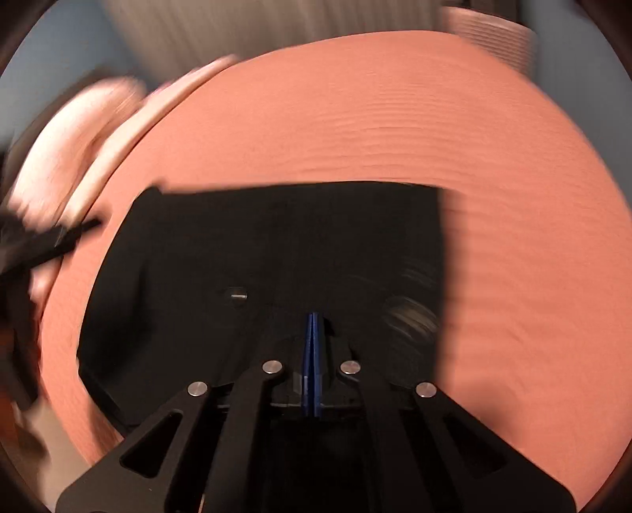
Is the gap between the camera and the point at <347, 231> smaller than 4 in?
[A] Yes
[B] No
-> B
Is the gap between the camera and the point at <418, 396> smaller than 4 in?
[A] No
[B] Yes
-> B
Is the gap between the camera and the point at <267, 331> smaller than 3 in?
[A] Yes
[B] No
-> B
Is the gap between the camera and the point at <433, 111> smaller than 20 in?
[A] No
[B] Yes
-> B
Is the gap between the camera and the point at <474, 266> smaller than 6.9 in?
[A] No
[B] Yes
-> B
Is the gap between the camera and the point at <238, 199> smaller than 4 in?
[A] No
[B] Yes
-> A
